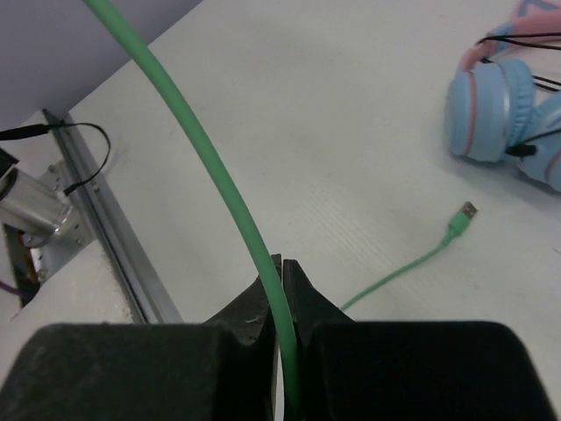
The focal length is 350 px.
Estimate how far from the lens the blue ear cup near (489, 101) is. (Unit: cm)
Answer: 25.3 cm
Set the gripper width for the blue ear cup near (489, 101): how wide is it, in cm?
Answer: 6.3 cm
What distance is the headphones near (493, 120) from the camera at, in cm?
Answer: 25.3 cm
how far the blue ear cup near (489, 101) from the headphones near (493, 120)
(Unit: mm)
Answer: 15 mm
